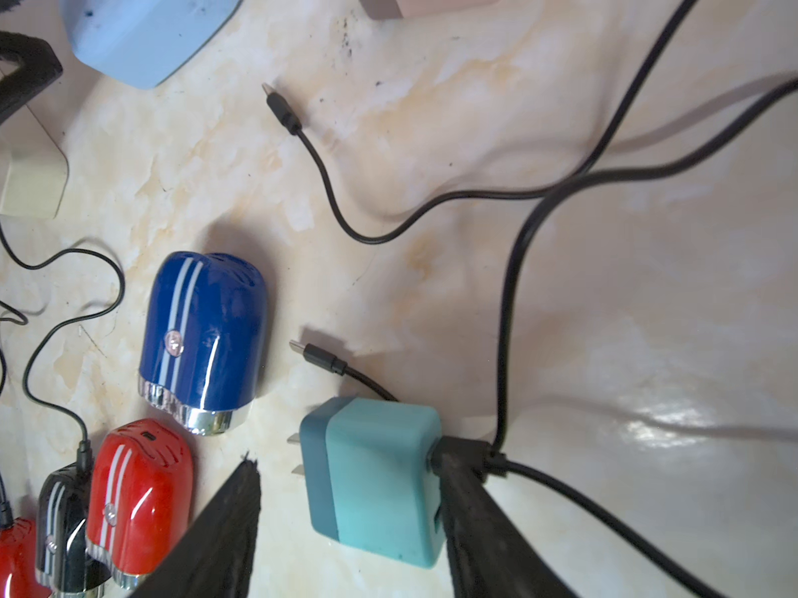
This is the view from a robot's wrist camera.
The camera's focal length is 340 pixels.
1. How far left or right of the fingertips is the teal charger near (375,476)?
It comes to 0.7 cm right.
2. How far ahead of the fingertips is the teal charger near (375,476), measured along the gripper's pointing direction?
Something like 0.7 cm.
